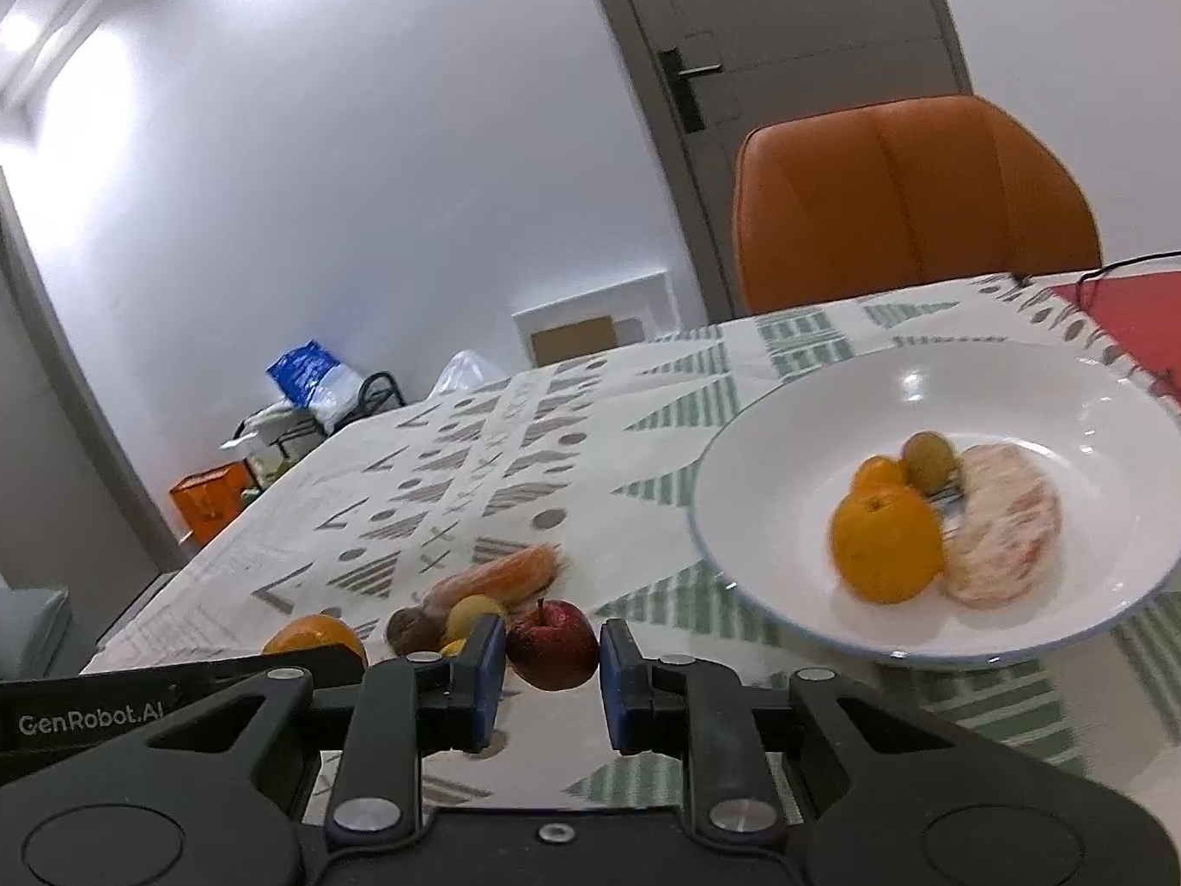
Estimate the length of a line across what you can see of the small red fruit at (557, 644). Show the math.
Actual span ≈ 1.8 cm
Opposite edges: (521, 677), (586, 619)
Span in pixels = √((586 - 521)² + (677 - 619)²) = 87 px
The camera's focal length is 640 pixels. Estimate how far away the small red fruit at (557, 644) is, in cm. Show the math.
Depth = focal length × actual span / span in pixels = 640 × 1.8 / 87 = 13.2 cm
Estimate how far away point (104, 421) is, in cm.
222.9
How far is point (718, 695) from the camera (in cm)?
8.5
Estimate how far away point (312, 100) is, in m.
1.576
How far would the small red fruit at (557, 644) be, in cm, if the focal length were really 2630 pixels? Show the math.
Depth = focal length × actual span / span in pixels = 2630 × 1.8 / 87 = 54.4 cm
